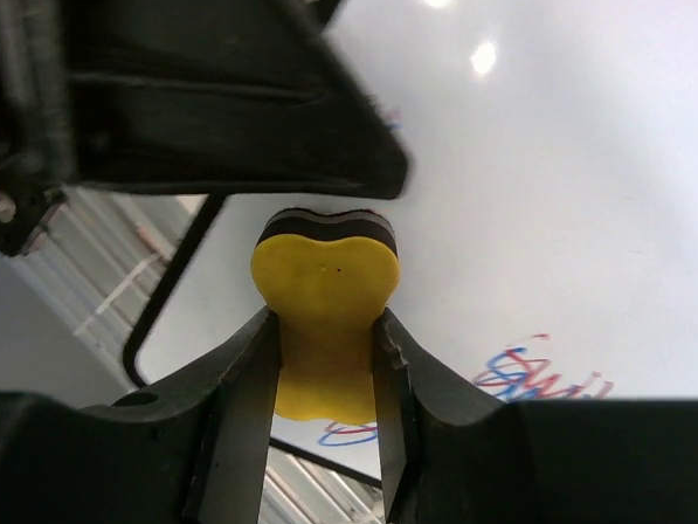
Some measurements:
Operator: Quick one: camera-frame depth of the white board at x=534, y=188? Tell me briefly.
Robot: 5.4 inches.
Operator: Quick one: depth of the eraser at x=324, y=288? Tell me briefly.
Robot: 4.9 inches.
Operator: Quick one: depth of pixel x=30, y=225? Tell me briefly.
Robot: 11.3 inches.
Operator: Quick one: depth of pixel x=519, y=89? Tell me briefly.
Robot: 4.8 inches.
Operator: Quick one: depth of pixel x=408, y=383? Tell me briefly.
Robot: 3.4 inches.
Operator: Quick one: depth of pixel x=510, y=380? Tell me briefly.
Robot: 6.7 inches.
